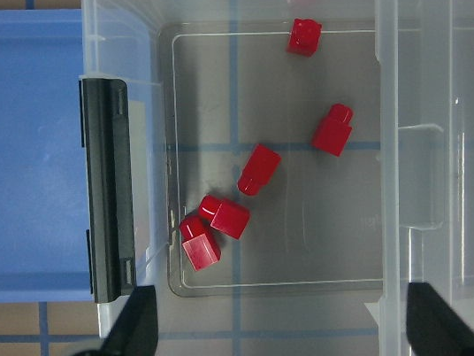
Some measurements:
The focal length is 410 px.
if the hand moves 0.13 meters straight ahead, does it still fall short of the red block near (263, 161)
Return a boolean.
True
